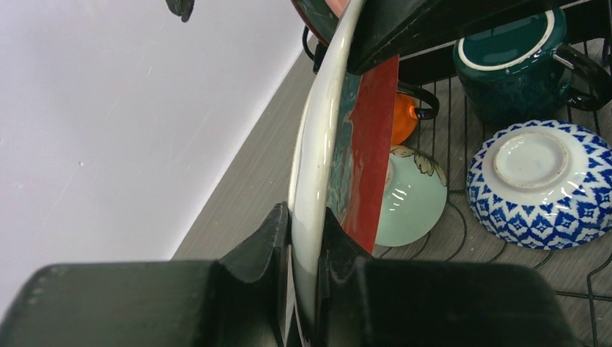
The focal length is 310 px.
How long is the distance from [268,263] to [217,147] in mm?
610

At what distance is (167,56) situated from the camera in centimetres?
54.0

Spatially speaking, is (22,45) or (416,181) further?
(22,45)

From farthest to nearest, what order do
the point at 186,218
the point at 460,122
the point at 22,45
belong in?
the point at 186,218
the point at 22,45
the point at 460,122

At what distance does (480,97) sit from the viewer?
0.949ft

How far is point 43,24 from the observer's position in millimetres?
440

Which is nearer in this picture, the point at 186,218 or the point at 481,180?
the point at 481,180

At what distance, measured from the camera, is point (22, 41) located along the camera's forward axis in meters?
0.435

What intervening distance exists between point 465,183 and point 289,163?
29.6 cm

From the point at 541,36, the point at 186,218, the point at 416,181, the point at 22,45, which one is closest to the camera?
the point at 541,36

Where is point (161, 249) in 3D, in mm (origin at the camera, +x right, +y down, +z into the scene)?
(-313, 162, 672)

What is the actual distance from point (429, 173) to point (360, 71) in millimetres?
235

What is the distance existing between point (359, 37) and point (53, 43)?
53.8 cm

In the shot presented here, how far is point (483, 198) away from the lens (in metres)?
0.267

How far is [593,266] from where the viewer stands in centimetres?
24.2

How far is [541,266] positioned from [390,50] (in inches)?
10.41

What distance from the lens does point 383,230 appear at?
0.325 metres

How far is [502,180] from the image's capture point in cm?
25.2

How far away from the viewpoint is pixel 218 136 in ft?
2.122

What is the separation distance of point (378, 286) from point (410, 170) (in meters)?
0.300

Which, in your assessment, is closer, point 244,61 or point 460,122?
point 460,122

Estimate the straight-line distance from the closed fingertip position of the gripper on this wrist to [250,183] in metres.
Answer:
0.456

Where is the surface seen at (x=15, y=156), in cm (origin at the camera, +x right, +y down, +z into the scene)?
(-44.7, -2.7, 47.5)

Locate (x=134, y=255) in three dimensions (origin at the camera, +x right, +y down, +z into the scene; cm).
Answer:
(-35.6, 16.9, 64.3)

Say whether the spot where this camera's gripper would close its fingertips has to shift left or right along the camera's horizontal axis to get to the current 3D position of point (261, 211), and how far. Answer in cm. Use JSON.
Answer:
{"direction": "left", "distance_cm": 7.4}

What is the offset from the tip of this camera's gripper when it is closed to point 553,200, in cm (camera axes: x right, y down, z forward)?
(18.8, 0.1, 8.0)

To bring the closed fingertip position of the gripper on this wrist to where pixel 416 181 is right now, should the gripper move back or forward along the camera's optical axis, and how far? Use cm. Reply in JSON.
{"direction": "forward", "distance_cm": 16.2}
